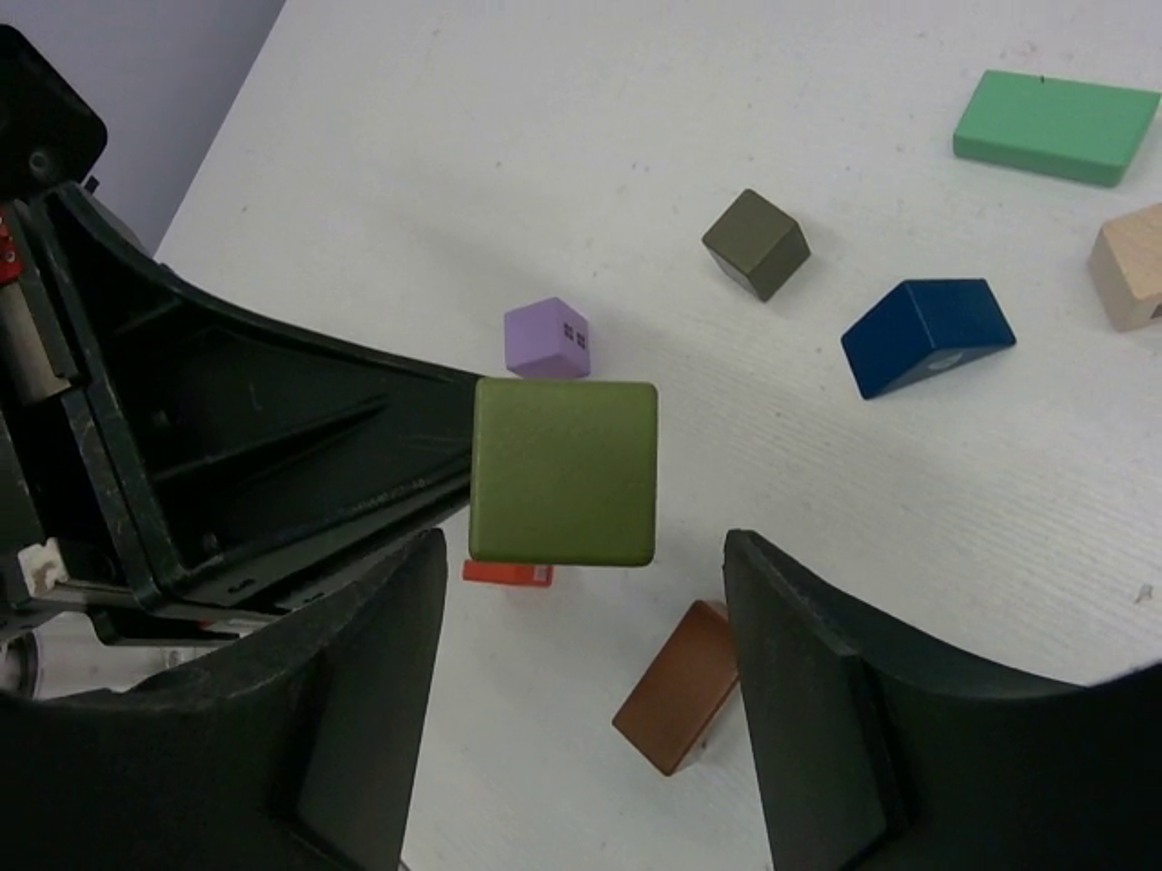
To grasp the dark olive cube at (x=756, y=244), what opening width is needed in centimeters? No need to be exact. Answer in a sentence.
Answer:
For the dark olive cube at (x=756, y=244), the width is 4 cm.
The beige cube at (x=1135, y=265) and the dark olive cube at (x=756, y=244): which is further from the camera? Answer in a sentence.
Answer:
Out of the beige cube at (x=1135, y=265) and the dark olive cube at (x=756, y=244), the one further from the camera is the dark olive cube.
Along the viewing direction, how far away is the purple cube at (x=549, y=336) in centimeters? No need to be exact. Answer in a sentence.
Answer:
The distance between the lens and the purple cube at (x=549, y=336) is 32 cm.
